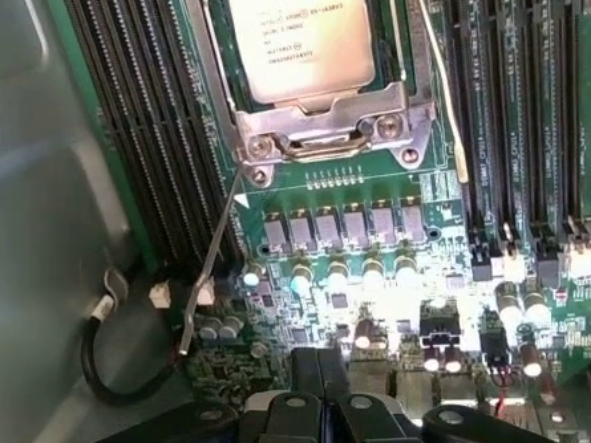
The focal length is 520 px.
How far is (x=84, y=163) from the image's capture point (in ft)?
0.678

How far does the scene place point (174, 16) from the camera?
180 mm

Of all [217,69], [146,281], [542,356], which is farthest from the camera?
[146,281]

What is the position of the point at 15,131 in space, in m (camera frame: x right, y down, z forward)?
(-0.094, -0.030, 0.171)

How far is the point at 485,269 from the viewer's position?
180 millimetres

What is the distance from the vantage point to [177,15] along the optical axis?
7.09 inches

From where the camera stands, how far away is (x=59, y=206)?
19.0 cm

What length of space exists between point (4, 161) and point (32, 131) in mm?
18

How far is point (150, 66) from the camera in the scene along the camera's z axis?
0.186 m

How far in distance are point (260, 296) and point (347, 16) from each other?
4.73 inches

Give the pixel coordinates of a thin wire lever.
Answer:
(206, 269)

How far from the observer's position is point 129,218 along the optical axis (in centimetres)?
22.2

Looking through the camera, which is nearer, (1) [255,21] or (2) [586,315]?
(1) [255,21]

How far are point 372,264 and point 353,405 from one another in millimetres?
99

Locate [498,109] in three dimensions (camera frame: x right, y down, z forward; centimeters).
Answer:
(6.6, -3.6, 17.1)

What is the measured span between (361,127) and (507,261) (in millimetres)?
68

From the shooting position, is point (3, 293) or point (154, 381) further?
point (154, 381)

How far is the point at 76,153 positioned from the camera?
20.2cm
